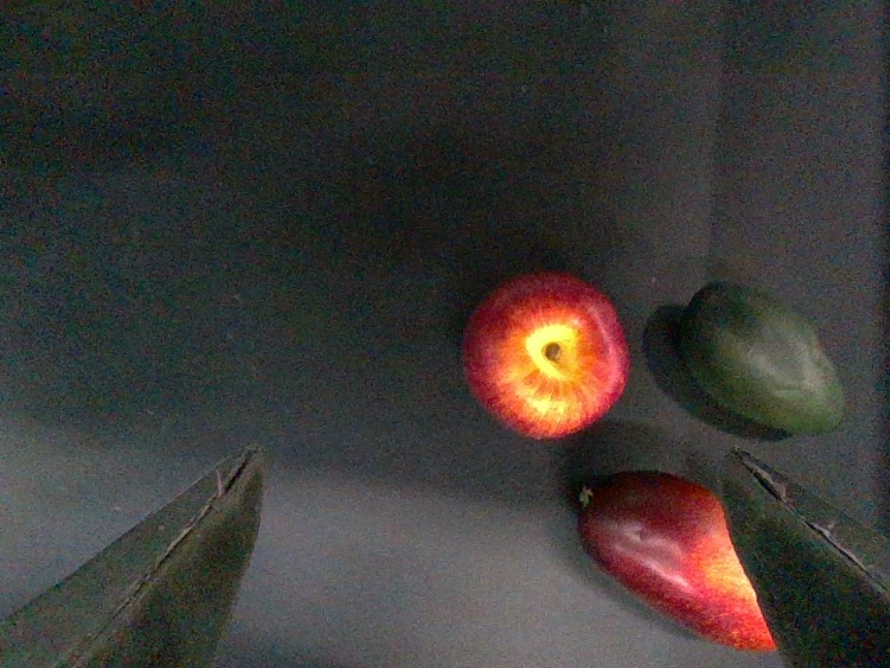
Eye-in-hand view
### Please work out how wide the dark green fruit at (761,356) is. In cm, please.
6.1 centimeters

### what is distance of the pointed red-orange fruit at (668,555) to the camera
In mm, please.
247 millimeters

